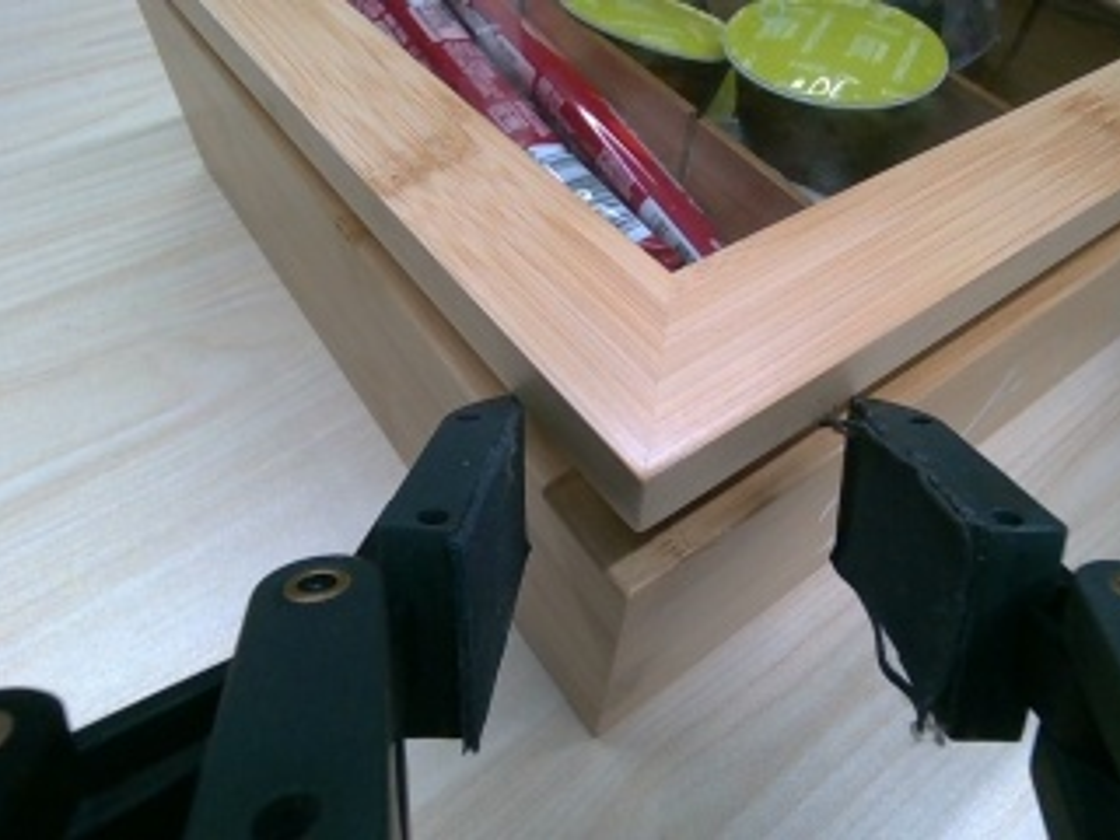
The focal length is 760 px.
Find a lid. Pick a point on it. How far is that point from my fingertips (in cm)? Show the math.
Where the fingertips would meet: pixel (687, 470), depth ≈ 11.4 cm
Lid: pixel (831, 54), depth ≈ 17.6 cm
Ahead = object depth − fingertip depth = 17.6 − 11.4 = 6.2 cm
Right of the fingertips ≈ 3.9 cm
Down from the fingertips ≈ -9.3 cm
Straight-line distance = √(ahead² + right² + down²) = √(6.2² + 3.9² + (-9.3)²) = 11.8 cm
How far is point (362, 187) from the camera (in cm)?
11.3
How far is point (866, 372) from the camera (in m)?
0.099
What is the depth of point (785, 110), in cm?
17.2
